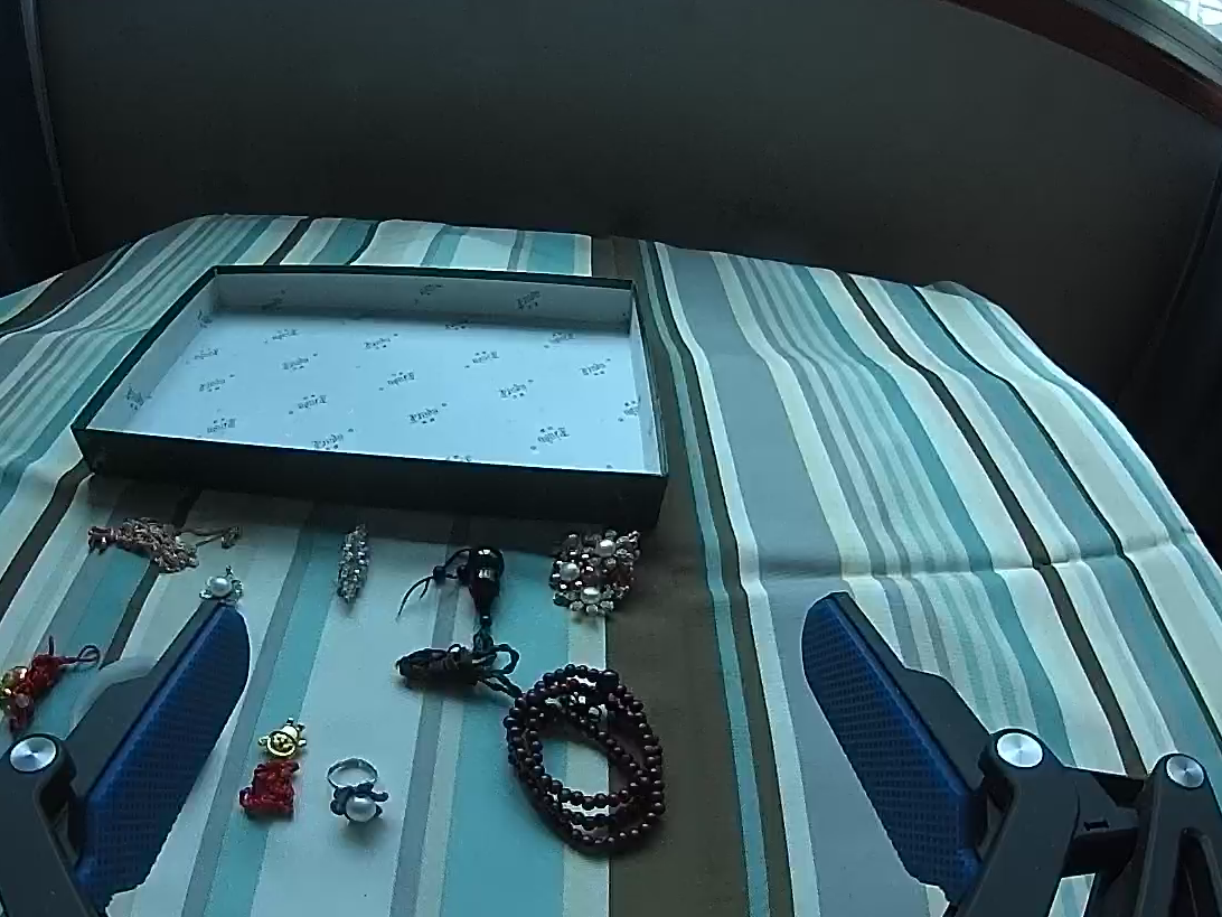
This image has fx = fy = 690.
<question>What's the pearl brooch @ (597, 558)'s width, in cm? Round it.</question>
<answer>To grasp the pearl brooch @ (597, 558), the gripper must open about 4 cm.</answer>
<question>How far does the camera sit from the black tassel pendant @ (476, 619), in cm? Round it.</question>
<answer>The distance between the lens and the black tassel pendant @ (476, 619) is 30 cm.</answer>
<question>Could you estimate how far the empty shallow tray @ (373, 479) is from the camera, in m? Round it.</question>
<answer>Seen from the camera, the empty shallow tray @ (373, 479) lies at a depth of 0.33 m.</answer>
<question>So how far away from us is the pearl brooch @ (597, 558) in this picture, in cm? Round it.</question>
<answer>The z-distance from the camera to the pearl brooch @ (597, 558) is 31 cm.</answer>
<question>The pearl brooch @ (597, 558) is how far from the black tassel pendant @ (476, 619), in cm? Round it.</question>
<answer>Going straight from the black tassel pendant @ (476, 619) to the pearl brooch @ (597, 558) covers 6 cm.</answer>
